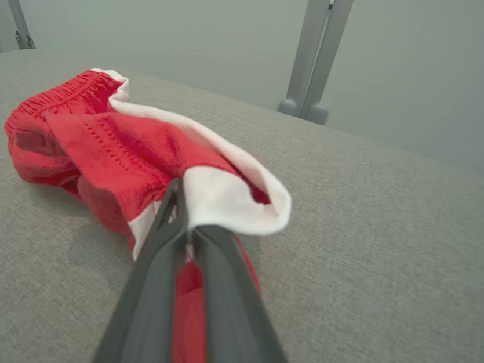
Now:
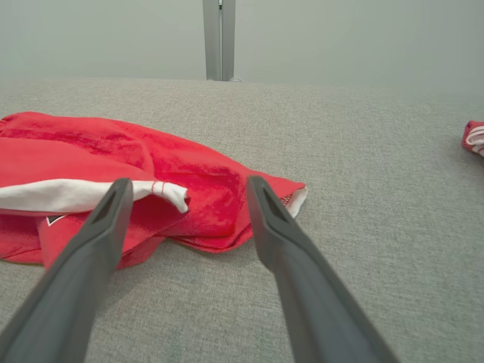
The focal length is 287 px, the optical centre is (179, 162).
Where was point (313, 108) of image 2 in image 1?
[443, 221]
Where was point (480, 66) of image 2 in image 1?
out of view
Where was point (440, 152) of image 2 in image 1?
out of view
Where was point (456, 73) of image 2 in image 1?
out of view
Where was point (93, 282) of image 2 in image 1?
on the gripper
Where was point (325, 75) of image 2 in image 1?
[441, 130]
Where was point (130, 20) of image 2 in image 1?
[214, 12]
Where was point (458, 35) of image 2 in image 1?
out of view
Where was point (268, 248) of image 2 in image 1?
on the gripper
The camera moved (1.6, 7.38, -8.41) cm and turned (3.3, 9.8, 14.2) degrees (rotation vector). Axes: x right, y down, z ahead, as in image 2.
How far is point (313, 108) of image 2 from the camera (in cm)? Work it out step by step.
Same point in image 1: (443, 221)
Lens distortion: too large to triangulate
Estimated depth ≈ 32.7 cm
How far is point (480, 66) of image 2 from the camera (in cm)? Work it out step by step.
Same point in image 1: out of view, so can't triangulate
Estimated depth ≈ 56.4 cm
